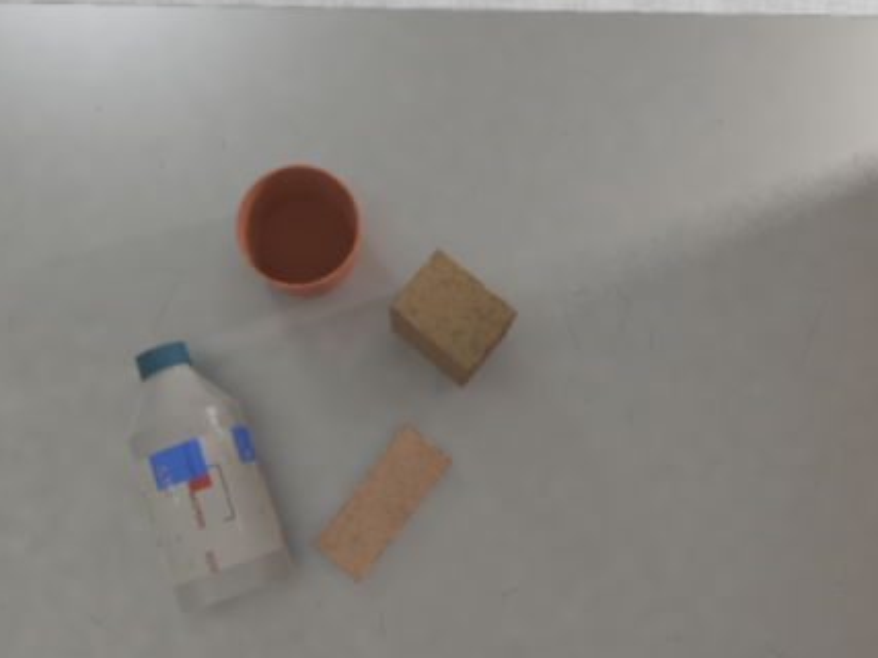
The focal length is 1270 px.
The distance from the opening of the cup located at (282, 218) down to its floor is 6.0 centimetres.
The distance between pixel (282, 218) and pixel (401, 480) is 17.2 centimetres.
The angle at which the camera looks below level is 82°.
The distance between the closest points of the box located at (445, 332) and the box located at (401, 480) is 3.7 centimetres.
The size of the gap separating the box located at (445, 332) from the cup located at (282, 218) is 3.7 centimetres.
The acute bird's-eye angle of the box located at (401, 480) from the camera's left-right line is 52°.
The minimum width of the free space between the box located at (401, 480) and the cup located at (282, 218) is 9.0 centimetres.
